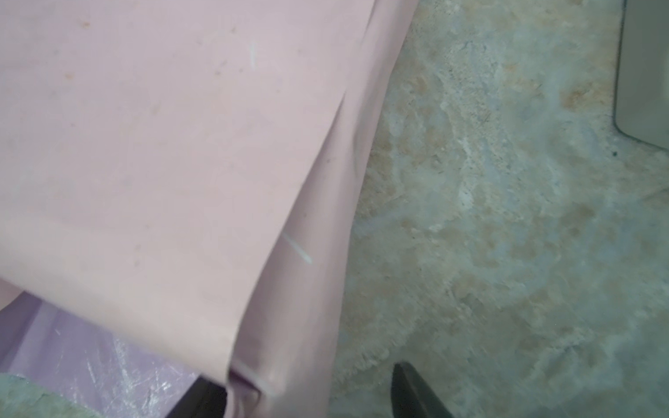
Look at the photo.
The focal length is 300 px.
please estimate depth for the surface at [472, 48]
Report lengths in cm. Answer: 18.0 centimeters.
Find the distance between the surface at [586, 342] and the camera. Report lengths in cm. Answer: 13.9 centimeters.
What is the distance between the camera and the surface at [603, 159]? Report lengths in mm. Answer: 161 millimeters.
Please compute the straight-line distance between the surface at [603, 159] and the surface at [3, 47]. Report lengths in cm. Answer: 25.3 centimeters.
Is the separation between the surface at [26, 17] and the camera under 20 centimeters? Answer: Yes.
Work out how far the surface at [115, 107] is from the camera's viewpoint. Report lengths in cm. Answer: 8.3 centimeters.
